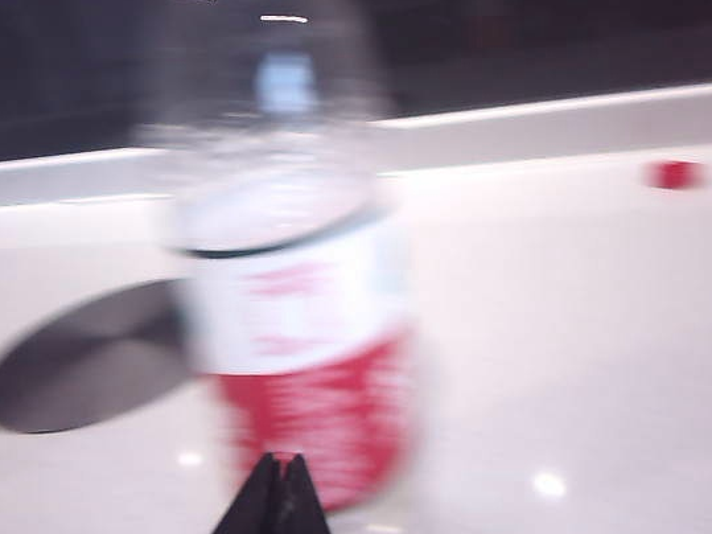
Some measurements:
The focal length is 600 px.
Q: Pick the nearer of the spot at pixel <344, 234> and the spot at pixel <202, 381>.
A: spot at pixel <344, 234>
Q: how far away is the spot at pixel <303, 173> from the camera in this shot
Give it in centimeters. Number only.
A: 14.9
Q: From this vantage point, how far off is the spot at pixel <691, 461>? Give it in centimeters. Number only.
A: 23.1
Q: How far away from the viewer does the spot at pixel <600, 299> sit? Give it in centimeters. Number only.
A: 34.1
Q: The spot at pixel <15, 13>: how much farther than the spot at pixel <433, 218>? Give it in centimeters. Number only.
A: 15.3
